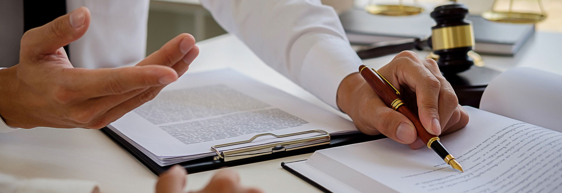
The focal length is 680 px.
Give an estimate of the overall length of the silver clipboard clip.
A) 6.5 centimeters
B) 11.3 centimeters

B) 11.3 centimeters

Quick question, how long is the fountain pen seen at (x=404, y=110)?
A) 20.5 centimeters
B) 14.5 centimeters

B) 14.5 centimeters

Where along the depth axis is the clipboard, counting from the camera?
A) 40.6 centimeters
B) 64.3 centimeters
C) 101.8 centimeters

B) 64.3 centimeters

